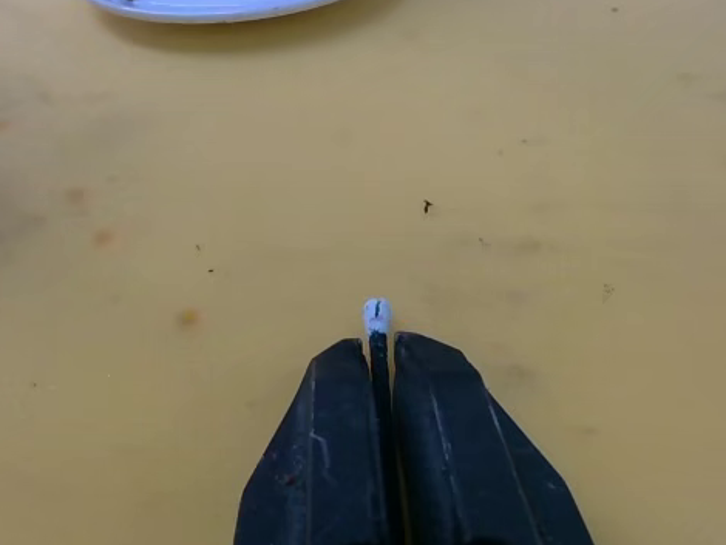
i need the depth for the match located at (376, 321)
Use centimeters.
~11.2 cm
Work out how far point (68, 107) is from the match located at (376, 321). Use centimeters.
~12.1 cm
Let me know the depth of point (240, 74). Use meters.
~0.183 m
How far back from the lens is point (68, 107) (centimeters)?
~17.3 cm
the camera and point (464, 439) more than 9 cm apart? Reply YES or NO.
NO
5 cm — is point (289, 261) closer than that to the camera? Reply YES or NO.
NO
